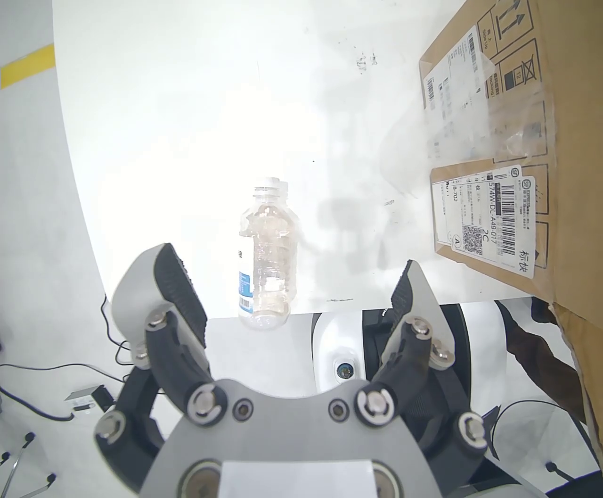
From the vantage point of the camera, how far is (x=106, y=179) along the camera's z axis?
309mm

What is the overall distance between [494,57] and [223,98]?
277 millimetres

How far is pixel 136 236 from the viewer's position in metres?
0.322

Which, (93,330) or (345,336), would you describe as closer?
(345,336)

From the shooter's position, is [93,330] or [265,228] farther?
[93,330]

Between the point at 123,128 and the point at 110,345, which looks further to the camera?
the point at 110,345

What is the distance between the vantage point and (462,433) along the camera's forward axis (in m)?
0.059

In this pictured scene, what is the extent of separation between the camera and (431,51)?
23.3cm

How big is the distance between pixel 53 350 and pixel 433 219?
1821 mm

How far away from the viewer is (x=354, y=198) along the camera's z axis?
0.948ft

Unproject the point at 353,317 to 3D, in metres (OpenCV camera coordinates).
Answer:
(0.171, 0.186, 0.634)

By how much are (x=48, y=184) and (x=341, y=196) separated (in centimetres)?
142.8

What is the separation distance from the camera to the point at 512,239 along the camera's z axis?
0.173 metres

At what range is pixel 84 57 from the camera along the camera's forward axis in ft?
0.905

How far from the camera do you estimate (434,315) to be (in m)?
0.093

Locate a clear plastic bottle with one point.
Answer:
(269, 253)

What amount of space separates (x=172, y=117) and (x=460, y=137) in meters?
0.343

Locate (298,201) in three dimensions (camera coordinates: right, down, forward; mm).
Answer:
(7, -65, 294)
